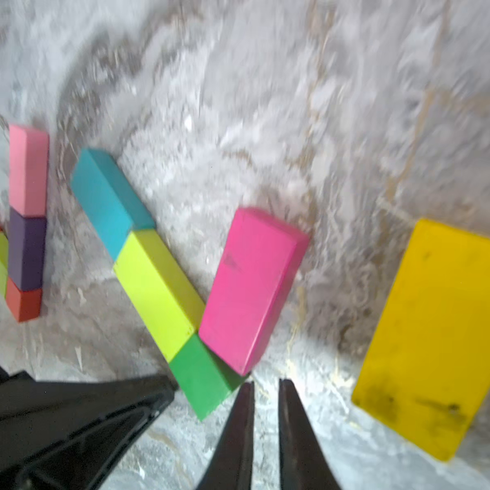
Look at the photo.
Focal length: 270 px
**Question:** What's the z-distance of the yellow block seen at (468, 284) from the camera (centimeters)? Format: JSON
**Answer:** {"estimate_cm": 7.2}

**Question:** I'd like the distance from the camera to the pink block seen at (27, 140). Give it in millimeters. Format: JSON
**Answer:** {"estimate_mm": 197}

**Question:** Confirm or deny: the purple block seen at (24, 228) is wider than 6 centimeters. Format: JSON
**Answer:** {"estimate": false}

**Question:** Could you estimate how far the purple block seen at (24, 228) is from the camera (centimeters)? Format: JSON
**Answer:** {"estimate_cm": 21.4}

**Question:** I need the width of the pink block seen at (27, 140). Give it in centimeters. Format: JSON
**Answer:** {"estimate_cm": 2.7}

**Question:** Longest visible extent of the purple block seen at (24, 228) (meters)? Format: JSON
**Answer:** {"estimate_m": 0.061}

